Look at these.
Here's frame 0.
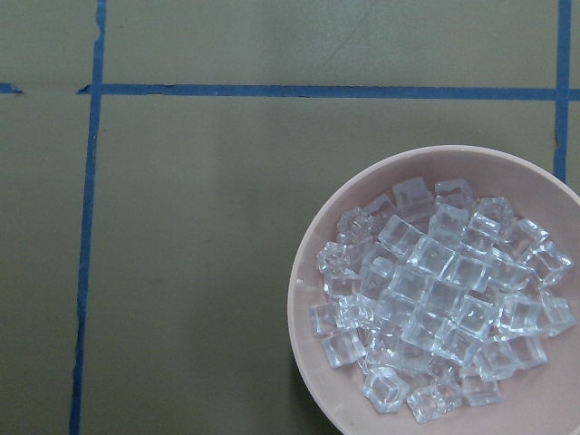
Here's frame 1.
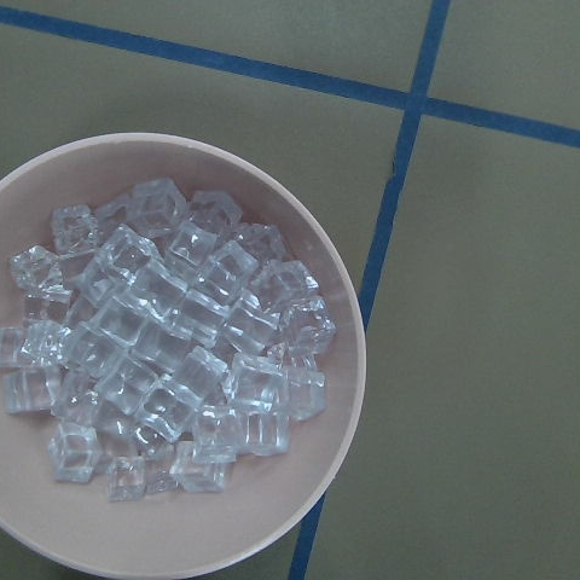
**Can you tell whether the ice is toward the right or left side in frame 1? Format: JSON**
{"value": "left"}

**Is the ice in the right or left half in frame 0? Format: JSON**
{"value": "right"}

